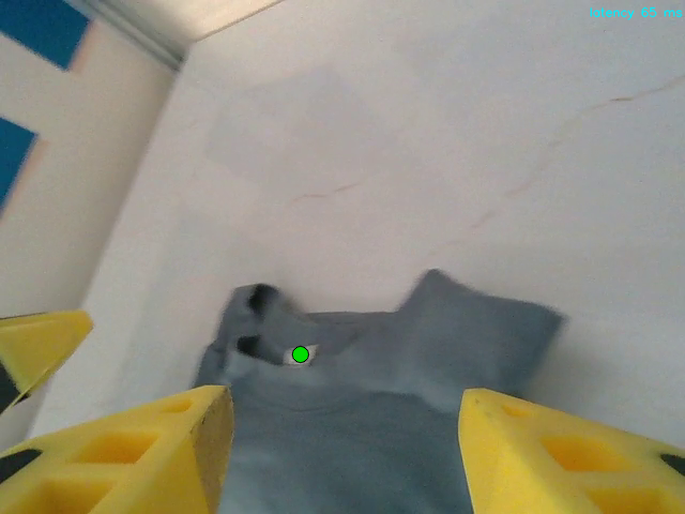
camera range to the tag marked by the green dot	10.9 inches.
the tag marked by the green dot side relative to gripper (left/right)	Left.
